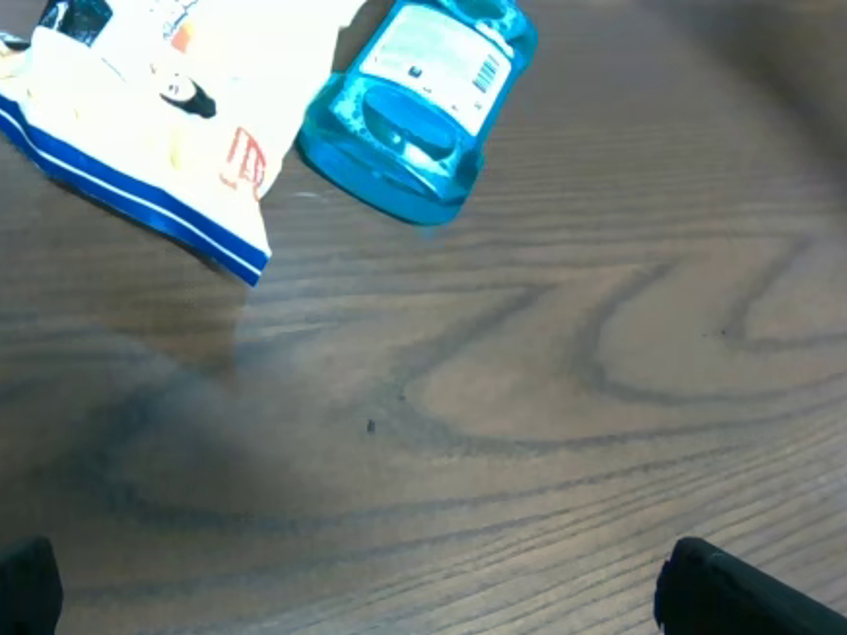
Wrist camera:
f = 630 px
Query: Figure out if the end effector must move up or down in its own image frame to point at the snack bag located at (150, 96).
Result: up
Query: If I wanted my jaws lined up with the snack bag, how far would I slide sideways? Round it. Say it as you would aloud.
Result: left seven centimetres
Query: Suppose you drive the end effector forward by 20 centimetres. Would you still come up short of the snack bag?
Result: nope
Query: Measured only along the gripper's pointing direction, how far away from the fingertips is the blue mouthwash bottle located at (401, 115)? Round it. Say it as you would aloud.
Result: twenty-one centimetres
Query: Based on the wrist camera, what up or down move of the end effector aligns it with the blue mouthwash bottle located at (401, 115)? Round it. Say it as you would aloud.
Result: up five centimetres
